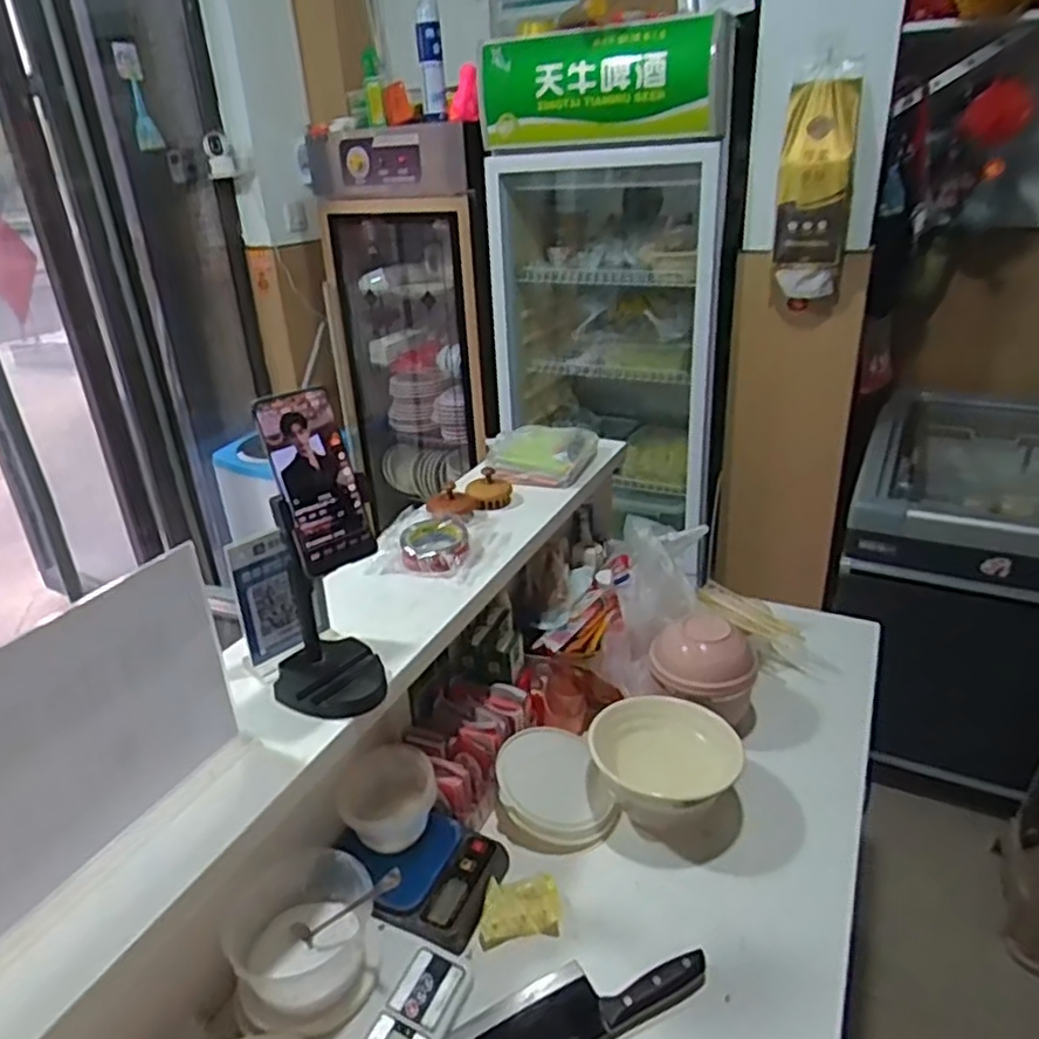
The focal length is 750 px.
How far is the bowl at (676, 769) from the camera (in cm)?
98.7
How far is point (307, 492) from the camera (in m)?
0.67
